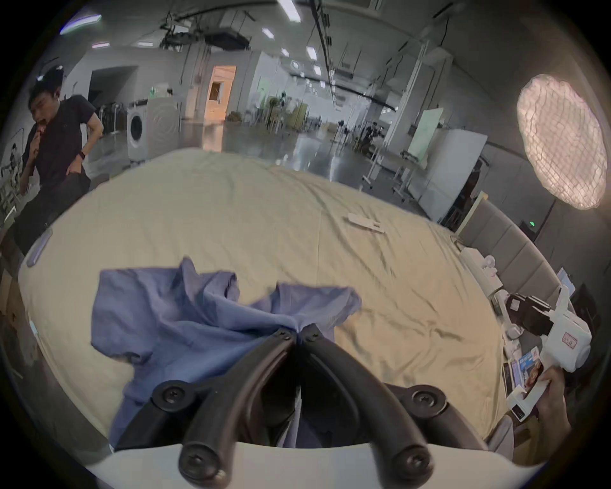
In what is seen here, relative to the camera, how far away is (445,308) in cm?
42.1

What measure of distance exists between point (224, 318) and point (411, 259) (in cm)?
60.0

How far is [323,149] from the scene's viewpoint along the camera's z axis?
180.24 inches

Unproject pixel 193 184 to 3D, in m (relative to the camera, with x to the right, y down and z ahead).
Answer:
(-0.404, -0.221, 0.549)

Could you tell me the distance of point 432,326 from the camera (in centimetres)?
35.8

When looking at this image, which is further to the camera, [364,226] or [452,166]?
[452,166]

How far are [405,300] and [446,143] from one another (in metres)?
3.891

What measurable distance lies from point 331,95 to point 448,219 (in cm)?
572.2

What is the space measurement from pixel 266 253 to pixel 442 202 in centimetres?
322.6

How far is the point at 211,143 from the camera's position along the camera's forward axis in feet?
9.488

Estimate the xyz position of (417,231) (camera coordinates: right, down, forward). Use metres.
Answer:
(0.557, -0.068, 0.790)

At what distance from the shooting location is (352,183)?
2871mm

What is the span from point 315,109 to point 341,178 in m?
4.384

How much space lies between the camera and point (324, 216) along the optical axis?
603 mm

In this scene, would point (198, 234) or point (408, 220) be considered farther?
point (408, 220)

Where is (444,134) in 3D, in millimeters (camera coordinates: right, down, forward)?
(2888, -2307, 2550)

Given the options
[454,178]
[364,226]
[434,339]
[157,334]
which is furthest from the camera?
[454,178]

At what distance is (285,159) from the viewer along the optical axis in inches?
118.06

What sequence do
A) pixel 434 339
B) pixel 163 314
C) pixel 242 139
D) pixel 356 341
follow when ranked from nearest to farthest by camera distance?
pixel 163 314 < pixel 356 341 < pixel 434 339 < pixel 242 139

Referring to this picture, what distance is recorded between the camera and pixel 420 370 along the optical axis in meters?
0.261

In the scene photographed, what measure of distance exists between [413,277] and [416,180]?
4.141 metres

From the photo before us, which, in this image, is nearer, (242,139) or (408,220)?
(408,220)

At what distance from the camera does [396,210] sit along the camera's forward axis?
920 mm
